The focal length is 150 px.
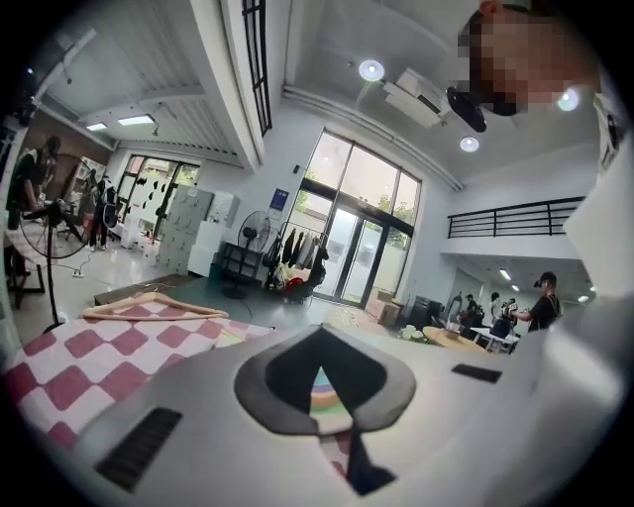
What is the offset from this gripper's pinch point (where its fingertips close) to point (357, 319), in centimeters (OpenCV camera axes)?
(81.7, 134.4, 280.8)

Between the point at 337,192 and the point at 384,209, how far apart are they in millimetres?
1449

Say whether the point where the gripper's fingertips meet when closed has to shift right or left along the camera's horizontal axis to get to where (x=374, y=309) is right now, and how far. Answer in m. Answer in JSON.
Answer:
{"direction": "right", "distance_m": 1.353}

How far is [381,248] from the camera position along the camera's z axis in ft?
12.773

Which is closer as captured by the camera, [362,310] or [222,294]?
[222,294]

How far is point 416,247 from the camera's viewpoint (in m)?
3.797

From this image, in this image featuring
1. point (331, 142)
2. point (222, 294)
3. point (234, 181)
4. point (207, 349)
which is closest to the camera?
point (207, 349)

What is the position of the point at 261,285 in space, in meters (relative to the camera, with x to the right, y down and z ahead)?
(-1.182, 0.696, 2.984)

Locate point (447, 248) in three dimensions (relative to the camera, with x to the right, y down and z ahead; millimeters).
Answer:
(4009, -138, 3782)

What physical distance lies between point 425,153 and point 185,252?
635.1 centimetres

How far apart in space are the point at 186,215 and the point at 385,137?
5.013 meters

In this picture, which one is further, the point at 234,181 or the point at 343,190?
the point at 343,190

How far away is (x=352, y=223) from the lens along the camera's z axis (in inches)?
146.99

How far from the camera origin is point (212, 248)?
94.32 inches

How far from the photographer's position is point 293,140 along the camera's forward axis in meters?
3.061

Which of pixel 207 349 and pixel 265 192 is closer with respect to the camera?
pixel 207 349

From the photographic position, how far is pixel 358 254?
3.786m

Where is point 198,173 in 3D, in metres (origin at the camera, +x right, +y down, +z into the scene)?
(-2.723, -1.809, 2.661)

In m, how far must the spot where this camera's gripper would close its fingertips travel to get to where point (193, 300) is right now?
2.169

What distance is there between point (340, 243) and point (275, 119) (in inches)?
139.83

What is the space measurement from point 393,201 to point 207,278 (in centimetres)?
488.0

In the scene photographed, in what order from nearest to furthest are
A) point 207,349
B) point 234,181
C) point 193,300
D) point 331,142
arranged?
point 207,349, point 193,300, point 234,181, point 331,142

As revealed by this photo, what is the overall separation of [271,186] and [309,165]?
112.7 cm

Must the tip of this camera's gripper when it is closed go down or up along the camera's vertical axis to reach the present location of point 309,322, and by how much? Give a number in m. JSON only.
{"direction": "down", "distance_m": 1.023}

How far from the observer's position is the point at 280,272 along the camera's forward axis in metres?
2.892

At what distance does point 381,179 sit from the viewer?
3.849 metres

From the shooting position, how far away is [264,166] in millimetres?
2966
